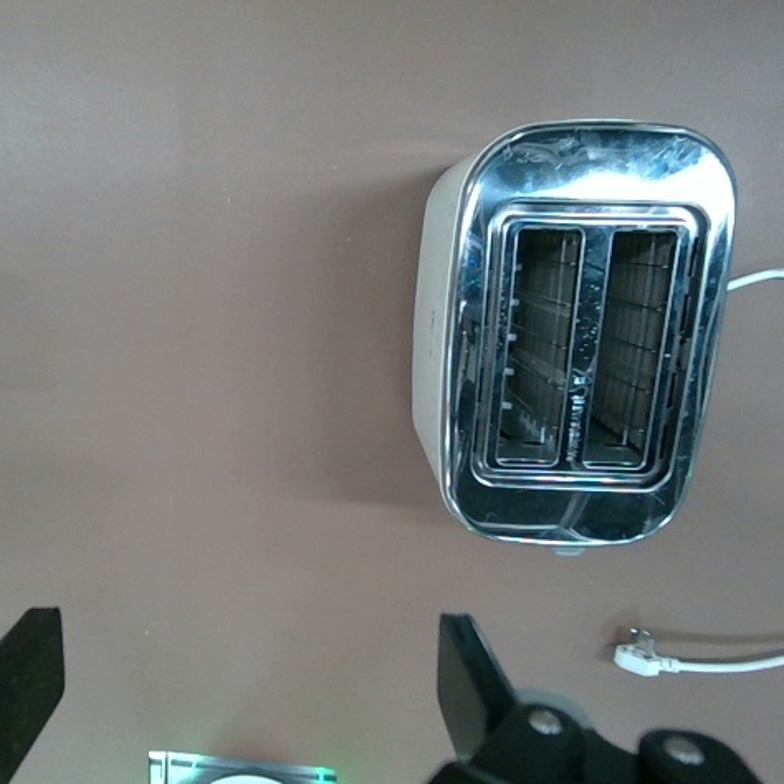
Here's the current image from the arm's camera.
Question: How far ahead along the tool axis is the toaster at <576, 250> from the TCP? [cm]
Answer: 21 centimetres more.

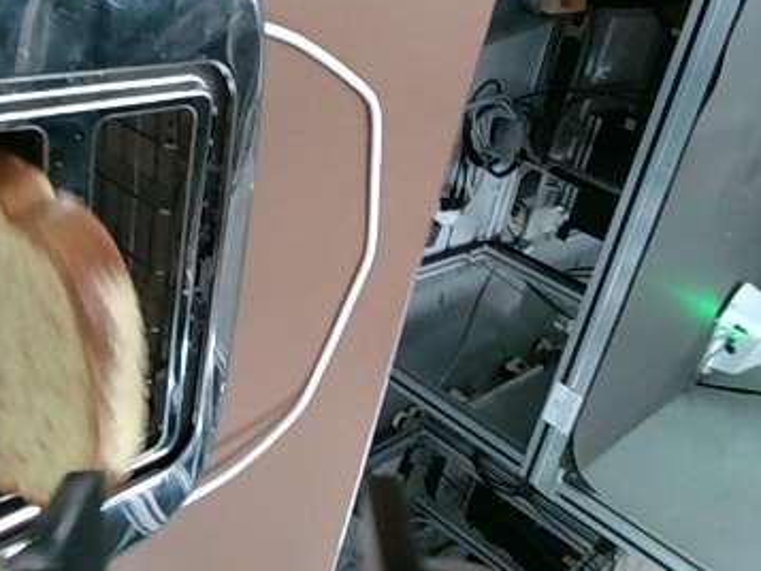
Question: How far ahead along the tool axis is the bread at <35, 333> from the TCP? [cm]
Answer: 5 centimetres more.

